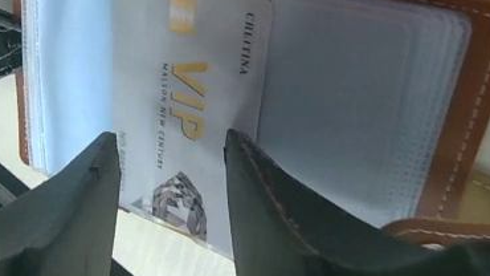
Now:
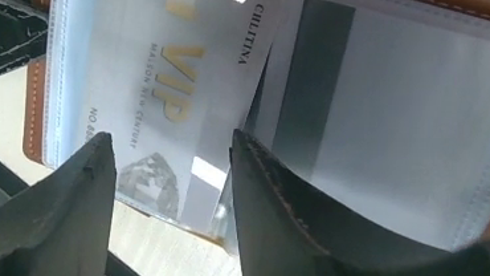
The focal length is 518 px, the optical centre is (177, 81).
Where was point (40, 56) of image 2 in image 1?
[21, 66]
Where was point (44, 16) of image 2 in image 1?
[20, 29]
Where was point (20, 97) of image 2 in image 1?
[15, 108]
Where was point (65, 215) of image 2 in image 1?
on the gripper
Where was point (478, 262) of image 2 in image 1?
on the gripper
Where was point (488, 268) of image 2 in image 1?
on the gripper
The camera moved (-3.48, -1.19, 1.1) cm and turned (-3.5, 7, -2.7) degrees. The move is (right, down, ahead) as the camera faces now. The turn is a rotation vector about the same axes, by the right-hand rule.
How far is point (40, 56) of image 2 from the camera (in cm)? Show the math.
In image 1: (21, 66)
Lens distortion: small
Corrected for the turn = (21, 66) rotated by (3.5, -7, 2.7) degrees = (-50, 24)
Disparity in x = -50 - 40 = -90 px
Pixels from centre = -50 - 177 = -227 px
Depth = (focal length × move right - pixels from centre × move ahead) / disparity = (518 × (-3.48) - (-227) × 1.1) / (-90) = (-1802.64 - (-249.7)) / (-90) = -1552.94 / (-90) = 17.3 cm
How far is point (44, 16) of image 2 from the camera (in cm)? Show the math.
In image 1: (20, 29)
Lens distortion: small
Corrected for the turn = (20, 29) rotated by (3.5, -7, 2.7) degrees = (-50, -16)
Disparity in x = -50 - 44 = -94 px
Pixels from centre = -50 - 177 = -227 px
Depth = (focal length × move right - pixels from centre × move ahead) / disparity = (518 × (-3.48) - (-227) × 1.1) / (-94) = (-1802.64 - (-249.7)) / (-94) = -1552.94 / (-94) = 16.5 cm
